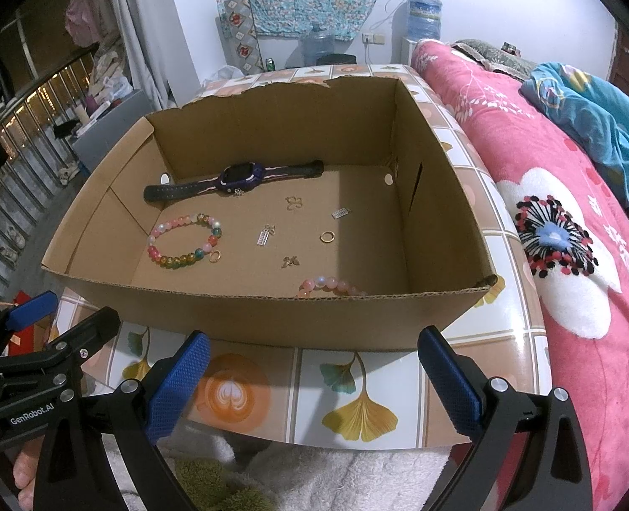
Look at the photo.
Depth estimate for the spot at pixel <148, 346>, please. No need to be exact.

0.20 m

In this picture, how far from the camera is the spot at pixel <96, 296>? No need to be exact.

0.14 m

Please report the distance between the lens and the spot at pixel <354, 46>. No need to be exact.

1.52 m

